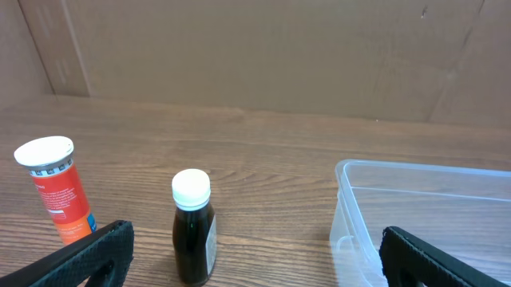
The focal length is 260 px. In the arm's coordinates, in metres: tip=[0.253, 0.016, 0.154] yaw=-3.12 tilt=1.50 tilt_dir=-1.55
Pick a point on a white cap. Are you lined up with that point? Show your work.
White cap: pixel (192, 188)
Spot straight below the gripper: below the picture
Offset right in the picture ≈ -0.046 m
Offset up in the picture ≈ 0.090 m
Picture right, in the arm's axes = (cos(yaw), sin(yaw)) = (cos(-3.12), sin(-3.12)) = (-1.000, -0.022)
Picture up, in the arm's axes = (-sin(yaw), cos(yaw)) = (0.022, -1.000)
Move = offset right × picture right + offset up × picture up = -0.046 × (-1.000, -0.022) + 0.090 × (0.022, -1.000) = (0.048, -0.089) m
Target = tip + move = (0.253, 0.016) + (0.048, -0.089) = (0.301, -0.073) m
Length of the move = √(0.048² + (-0.089)²) = 0.101 m
Lined up (within 0.02 m)? 0.101 ≥ 0.02, so no
